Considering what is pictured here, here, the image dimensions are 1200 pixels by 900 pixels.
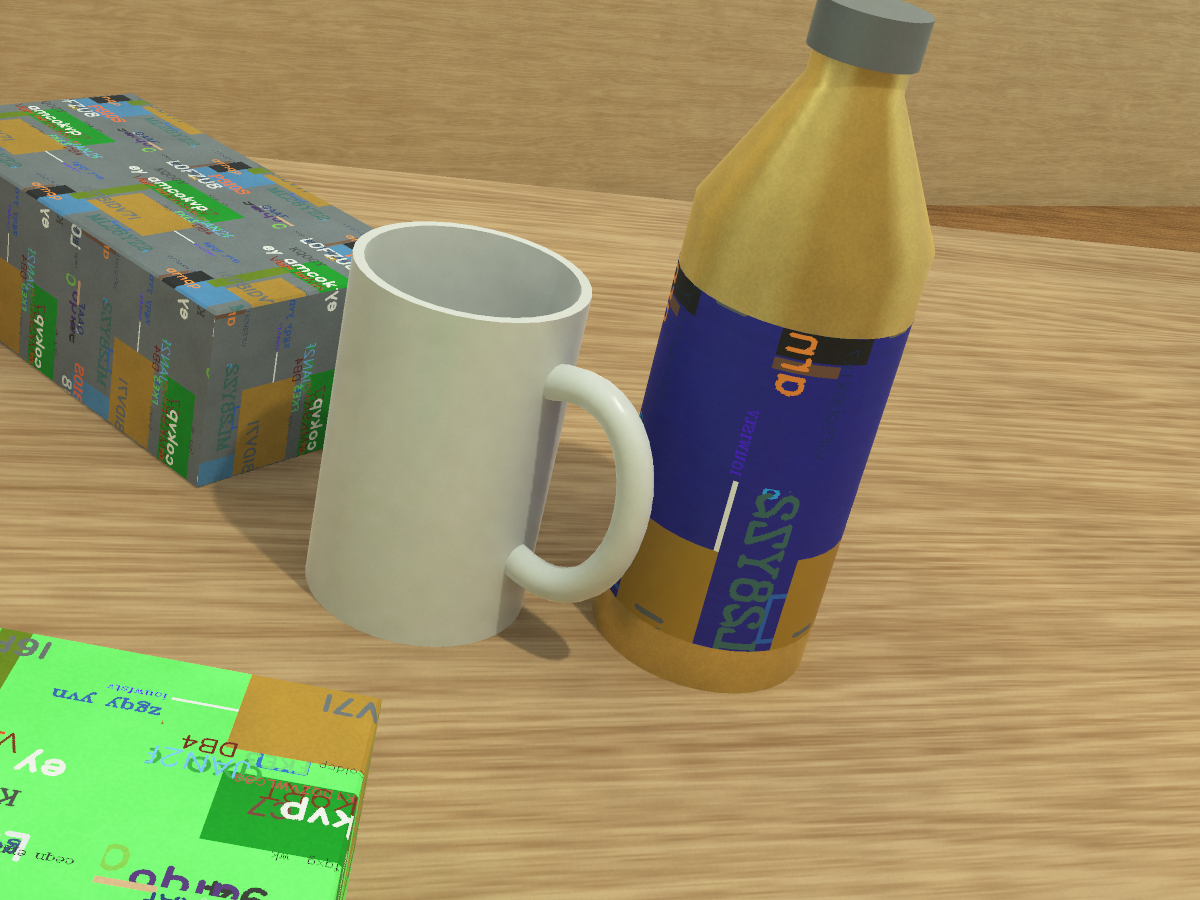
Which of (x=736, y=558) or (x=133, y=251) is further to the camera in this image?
(x=133, y=251)

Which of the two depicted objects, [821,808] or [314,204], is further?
[314,204]

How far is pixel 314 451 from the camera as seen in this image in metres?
0.539

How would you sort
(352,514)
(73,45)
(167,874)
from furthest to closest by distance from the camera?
(73,45) > (352,514) > (167,874)

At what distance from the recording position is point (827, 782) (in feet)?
1.446

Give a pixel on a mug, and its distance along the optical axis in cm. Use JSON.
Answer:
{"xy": [460, 437], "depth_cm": 42.5}

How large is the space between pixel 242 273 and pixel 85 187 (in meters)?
0.076

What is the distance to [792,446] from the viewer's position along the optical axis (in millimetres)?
429

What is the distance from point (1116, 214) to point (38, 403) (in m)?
3.909

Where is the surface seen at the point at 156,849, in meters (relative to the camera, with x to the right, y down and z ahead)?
(-0.074, 0.067, 0.270)

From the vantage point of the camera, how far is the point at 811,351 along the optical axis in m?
0.416

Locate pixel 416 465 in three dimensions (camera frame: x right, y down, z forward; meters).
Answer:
(-0.049, 0.004, 0.429)

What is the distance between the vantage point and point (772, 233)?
1.335 feet

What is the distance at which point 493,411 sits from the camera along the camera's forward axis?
1.390 ft

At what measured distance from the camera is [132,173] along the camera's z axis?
0.557 m

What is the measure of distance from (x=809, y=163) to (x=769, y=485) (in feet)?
0.284

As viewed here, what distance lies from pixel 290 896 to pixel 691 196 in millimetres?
3253

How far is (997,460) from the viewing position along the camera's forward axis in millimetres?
647
